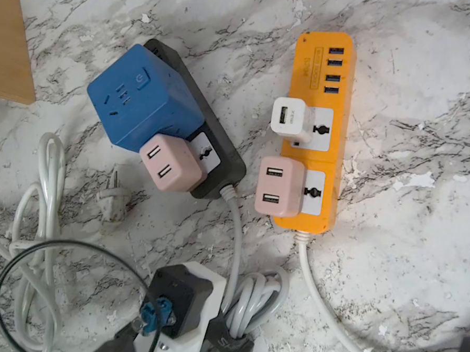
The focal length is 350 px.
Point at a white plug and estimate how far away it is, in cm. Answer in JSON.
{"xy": [291, 122], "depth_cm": 26.6}
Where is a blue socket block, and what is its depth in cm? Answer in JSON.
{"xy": [141, 98], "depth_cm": 27.6}
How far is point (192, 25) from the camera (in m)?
0.38
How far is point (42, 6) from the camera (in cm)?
44.8
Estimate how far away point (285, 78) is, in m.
0.34
